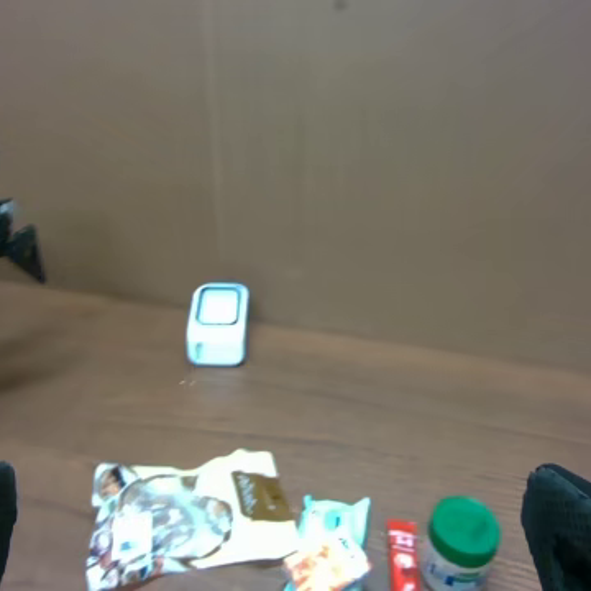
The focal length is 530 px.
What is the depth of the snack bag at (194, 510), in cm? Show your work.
Physical size ≈ 21.6 cm
Endpoints: (96, 528), (283, 494)
Size in the image = sqrt((283 - 96)^2 + (528 - 494)^2) = 190 px
Depth = focal length * physical size / size in the image = 530 * 21.6 / 190 = 60.3 cm
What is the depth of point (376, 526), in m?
0.610
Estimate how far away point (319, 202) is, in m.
0.834
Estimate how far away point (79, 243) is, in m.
1.036
